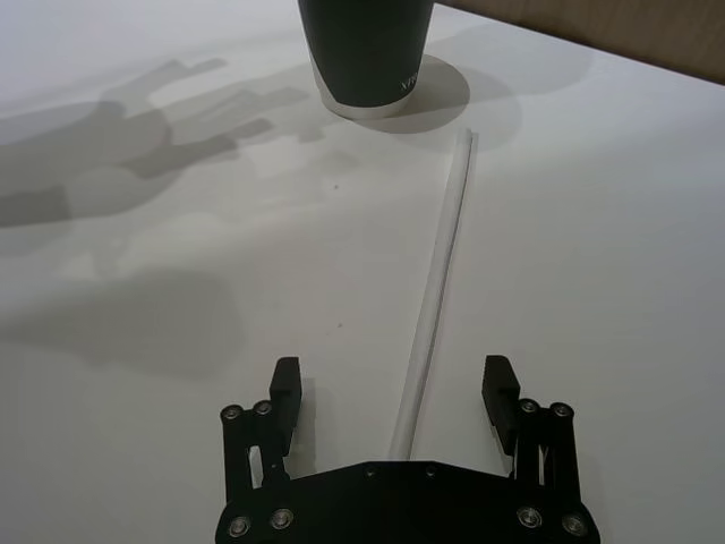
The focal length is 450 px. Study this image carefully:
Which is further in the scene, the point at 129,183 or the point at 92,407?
the point at 129,183

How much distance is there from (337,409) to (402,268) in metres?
0.077

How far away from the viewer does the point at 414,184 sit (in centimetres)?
25.3

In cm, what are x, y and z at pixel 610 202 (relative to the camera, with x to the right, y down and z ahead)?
(13.7, -3.9, 24.6)

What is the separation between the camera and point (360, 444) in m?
0.173

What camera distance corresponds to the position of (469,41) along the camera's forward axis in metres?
0.335

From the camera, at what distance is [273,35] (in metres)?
0.342

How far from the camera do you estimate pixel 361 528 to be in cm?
10.0

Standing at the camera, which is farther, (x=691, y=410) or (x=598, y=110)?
(x=598, y=110)

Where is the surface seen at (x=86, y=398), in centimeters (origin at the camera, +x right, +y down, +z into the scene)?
(-11.5, 5.2, 18.3)

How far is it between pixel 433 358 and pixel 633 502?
9.0 cm

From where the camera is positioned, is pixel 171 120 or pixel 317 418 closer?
pixel 317 418

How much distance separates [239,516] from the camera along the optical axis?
0.104 meters

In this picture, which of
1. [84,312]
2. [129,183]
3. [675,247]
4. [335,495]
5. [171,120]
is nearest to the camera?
[335,495]

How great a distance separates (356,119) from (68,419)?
221mm

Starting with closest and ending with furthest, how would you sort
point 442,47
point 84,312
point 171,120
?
point 84,312 → point 171,120 → point 442,47

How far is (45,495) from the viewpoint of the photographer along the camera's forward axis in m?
0.163

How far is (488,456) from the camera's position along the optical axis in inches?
6.74

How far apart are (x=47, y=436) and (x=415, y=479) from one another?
0.153 metres

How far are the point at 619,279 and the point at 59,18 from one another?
0.449 meters

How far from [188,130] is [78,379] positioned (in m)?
0.162

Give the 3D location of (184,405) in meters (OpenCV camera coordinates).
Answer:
(-0.074, 0.055, 0.182)

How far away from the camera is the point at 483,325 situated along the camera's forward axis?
0.667ft
